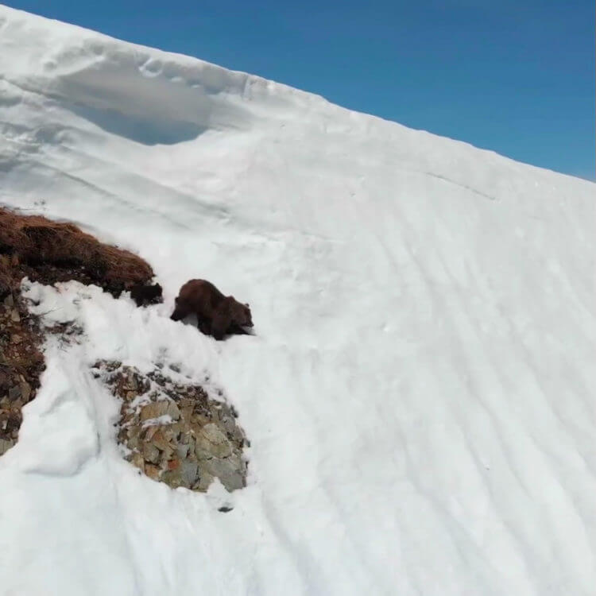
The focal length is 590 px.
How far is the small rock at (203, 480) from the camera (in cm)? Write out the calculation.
Opposite edges: (207, 472), (198, 492)
Real size ~ 17.0 cm
Size in pixels = sqrt((207 - 198)**2 + (492 - 472)**2) = 22 px
Depth = focal length * real size / size in pixels = 590 * 17.0 / 22 = 455.9 cm
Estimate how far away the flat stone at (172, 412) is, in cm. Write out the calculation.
Opposite edges: (167, 404), (178, 419)
Real size ~ 15.6 cm
Size in pixels = sqrt((178 - 167)**2 + (419 - 404)**2) = 19 px
Depth = focal length * real size / size in pixels = 590 * 15.6 / 19 = 484.4 cm
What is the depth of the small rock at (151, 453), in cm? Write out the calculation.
Opposite edges: (151, 444), (151, 463)
Real size ~ 14.6 cm
Size in pixels = 463 - 444 = 19 px
Depth = focal length * real size / size in pixels = 590 * 14.6 / 19 = 453.4 cm
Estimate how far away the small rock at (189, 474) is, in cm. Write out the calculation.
Opposite edges: (190, 461), (188, 488)
Real size ~ 21.3 cm
Size in pixels = sqrt((190 - 188)**2 + (488 - 461)**2) = 27 px
Depth = focal length * real size / size in pixels = 590 * 21.3 / 27 = 465.4 cm
